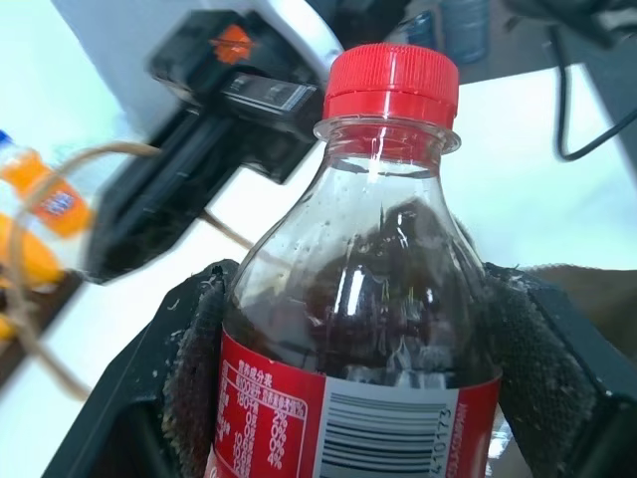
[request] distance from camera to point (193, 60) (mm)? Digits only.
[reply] 118
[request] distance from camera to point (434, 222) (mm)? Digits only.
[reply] 80
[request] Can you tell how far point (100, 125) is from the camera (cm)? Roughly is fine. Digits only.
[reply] 76
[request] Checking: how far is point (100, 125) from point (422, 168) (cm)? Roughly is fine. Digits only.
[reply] 84
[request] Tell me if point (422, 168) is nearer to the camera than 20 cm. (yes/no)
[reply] yes
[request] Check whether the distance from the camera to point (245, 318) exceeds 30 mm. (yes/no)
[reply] yes
